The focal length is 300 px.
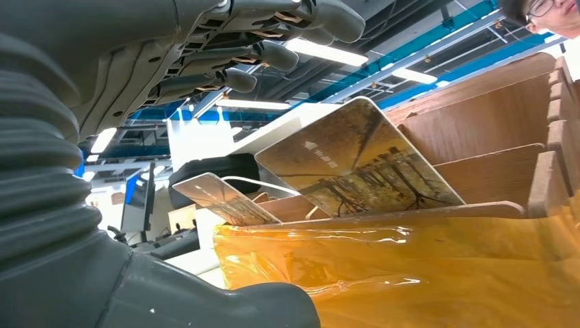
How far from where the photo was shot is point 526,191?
3.89 inches

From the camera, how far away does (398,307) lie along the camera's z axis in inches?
3.99

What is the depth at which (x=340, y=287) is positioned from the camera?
0.398ft
